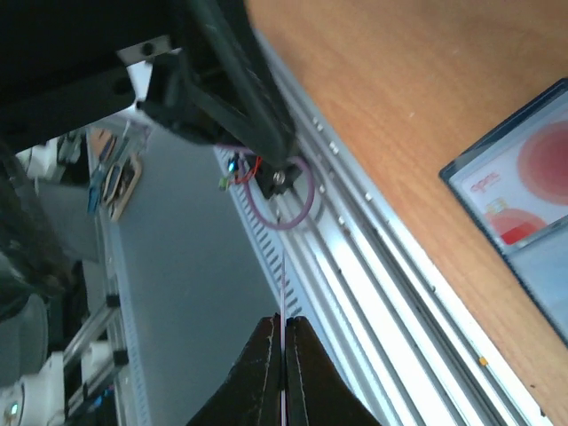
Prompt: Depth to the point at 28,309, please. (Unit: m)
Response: ~1.358 meters

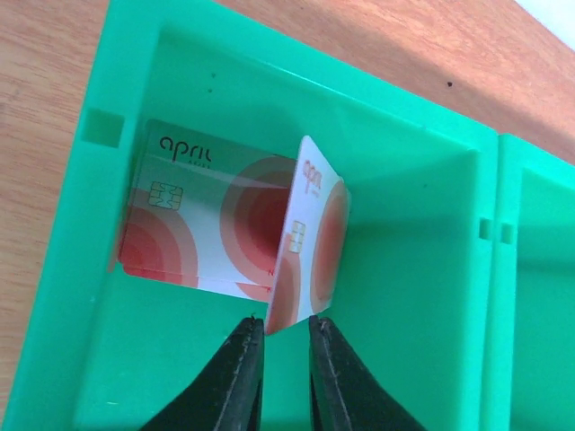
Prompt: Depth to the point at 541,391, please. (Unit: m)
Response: ~0.189 meters

